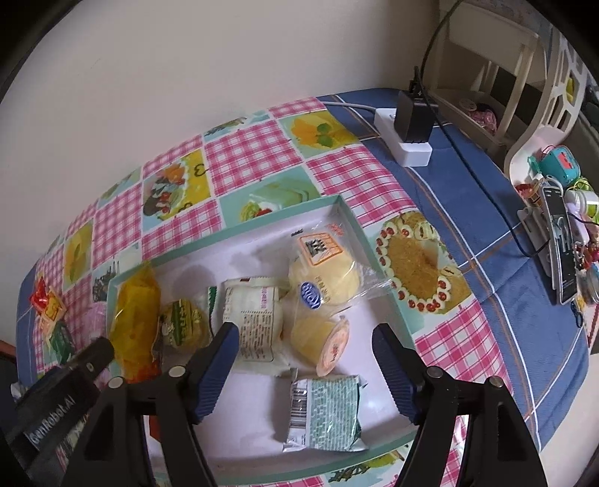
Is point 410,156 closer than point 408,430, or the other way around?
point 408,430

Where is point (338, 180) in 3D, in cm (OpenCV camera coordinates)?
(4.3, -10.0, 26.4)

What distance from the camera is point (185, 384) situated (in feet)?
0.220

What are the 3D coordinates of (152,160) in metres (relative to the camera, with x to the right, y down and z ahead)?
(-0.271, -0.186, 0.320)

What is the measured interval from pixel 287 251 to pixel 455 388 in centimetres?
19.2

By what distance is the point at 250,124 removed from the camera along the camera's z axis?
322 mm

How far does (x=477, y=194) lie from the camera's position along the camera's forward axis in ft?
0.793

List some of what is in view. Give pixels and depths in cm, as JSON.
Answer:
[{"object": "black charger", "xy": [412, 127], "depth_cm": 22.5}, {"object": "yellow bread bag", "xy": [135, 318], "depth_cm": 16.1}, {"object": "white bun", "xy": [255, 318], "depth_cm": 18.5}, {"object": "grey-green packet", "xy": [326, 412], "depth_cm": 14.2}, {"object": "round yellow bun", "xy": [326, 277], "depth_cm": 15.7}, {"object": "green-striped cake", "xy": [184, 324], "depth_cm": 18.5}]

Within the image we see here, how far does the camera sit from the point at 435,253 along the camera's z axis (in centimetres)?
20.9

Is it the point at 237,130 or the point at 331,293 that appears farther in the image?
the point at 237,130

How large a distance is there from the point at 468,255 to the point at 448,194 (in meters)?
0.087

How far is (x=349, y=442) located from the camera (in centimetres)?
13.1

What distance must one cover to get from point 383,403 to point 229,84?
471 mm

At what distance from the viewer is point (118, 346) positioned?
0.470 ft

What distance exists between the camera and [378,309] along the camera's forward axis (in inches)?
7.62

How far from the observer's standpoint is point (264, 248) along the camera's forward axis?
233 mm

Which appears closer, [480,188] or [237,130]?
[480,188]

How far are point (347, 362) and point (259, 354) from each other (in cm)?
7.4
